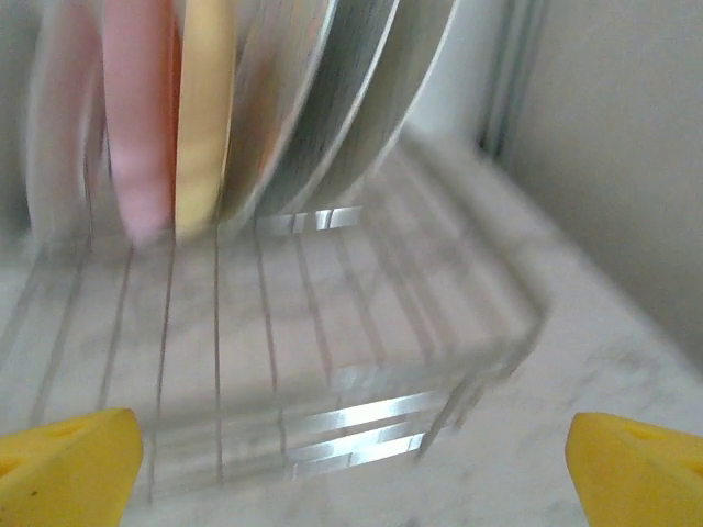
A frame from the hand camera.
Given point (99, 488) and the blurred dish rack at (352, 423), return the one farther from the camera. The blurred dish rack at (352, 423)
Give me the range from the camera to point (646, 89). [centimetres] 33.7 cm
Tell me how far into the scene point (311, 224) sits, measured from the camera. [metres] 0.384 m
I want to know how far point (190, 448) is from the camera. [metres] 0.229 m
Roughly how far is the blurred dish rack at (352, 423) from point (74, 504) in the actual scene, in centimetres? 17.9 cm
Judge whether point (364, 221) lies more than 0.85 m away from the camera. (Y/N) N
